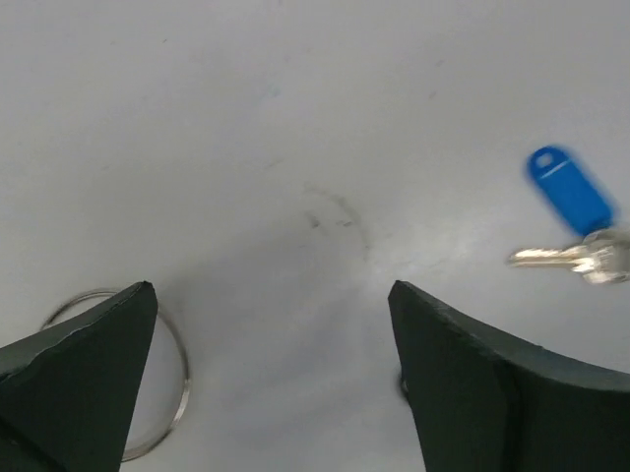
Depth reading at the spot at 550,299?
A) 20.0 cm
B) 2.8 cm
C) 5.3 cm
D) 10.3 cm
A)

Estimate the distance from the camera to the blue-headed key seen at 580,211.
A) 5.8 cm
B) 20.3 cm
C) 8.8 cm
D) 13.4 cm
B)

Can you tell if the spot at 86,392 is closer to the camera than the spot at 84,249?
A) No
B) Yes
B)

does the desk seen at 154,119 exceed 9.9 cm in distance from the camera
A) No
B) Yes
B)

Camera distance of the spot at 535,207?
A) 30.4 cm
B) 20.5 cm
B)

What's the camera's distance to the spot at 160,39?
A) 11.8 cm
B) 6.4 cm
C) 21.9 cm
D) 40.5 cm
C)

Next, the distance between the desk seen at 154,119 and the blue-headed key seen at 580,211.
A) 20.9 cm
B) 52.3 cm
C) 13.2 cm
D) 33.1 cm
A)

